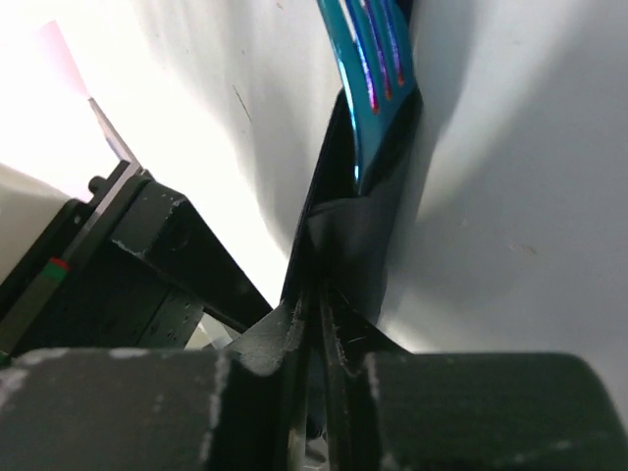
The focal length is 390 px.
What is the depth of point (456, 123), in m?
0.08
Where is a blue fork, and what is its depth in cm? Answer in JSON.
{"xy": [372, 69], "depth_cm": 7.7}
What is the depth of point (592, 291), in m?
0.07
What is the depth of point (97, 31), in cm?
33.4
